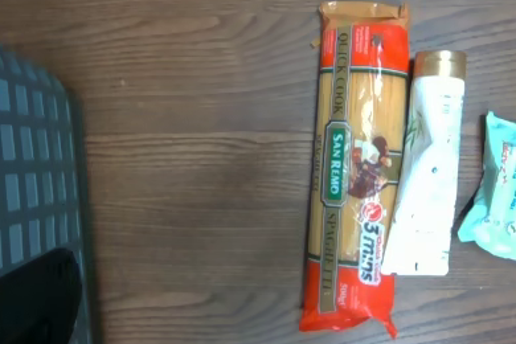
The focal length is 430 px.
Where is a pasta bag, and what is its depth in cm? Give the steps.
Location: (359, 139)
Opposite edges: (348, 327), (366, 3)
Size in the image = sqrt((366 - 348)**2 + (327 - 3)**2) = 324 px
Physical size ~ 30.9 cm
Depth = focal length * physical size / size in the image = 430 * 30.9 / 324 = 41.0 cm
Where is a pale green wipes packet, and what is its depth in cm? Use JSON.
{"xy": [506, 225], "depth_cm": 39.5}
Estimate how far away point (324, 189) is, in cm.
40.8
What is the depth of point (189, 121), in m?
0.45
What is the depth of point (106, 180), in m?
0.45
